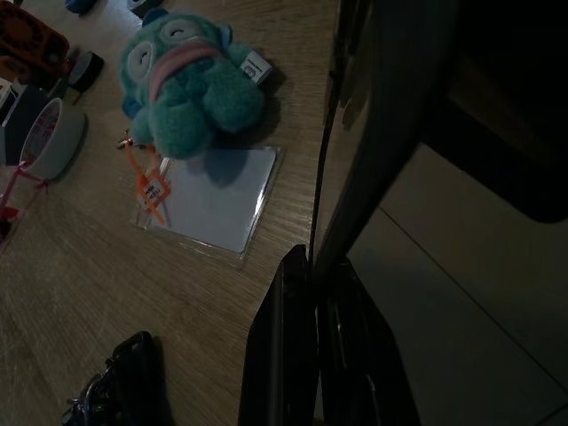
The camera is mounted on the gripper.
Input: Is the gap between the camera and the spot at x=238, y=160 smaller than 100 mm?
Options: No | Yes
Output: No
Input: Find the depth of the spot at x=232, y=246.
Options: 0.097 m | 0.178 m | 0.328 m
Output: 0.178 m
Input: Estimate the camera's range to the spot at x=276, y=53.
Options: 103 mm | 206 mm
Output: 206 mm
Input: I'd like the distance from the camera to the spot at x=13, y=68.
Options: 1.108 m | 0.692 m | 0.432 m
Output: 0.432 m
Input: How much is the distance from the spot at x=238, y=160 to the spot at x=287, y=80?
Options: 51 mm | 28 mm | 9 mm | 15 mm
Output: 51 mm
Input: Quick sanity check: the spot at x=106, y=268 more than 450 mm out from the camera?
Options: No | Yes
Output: No
